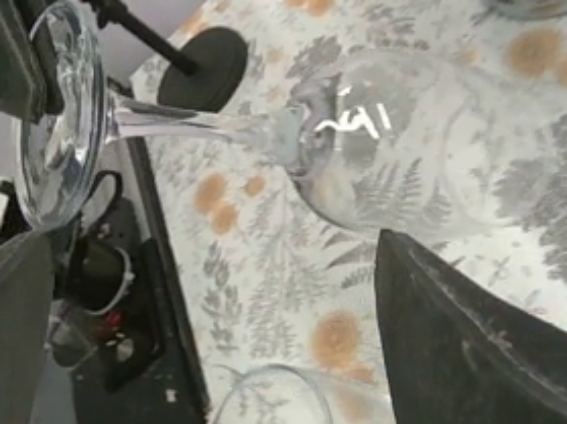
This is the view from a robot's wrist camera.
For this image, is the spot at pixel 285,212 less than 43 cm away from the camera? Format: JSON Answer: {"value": false}
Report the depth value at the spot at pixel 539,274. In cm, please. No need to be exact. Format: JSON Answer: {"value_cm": 48}
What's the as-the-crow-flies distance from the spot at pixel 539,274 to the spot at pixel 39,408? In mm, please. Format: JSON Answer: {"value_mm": 486}
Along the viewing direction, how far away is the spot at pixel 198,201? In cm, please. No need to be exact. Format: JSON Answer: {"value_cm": 72}
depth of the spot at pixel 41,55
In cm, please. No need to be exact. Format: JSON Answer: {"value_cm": 25}
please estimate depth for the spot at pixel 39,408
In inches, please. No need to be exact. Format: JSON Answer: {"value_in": 29}
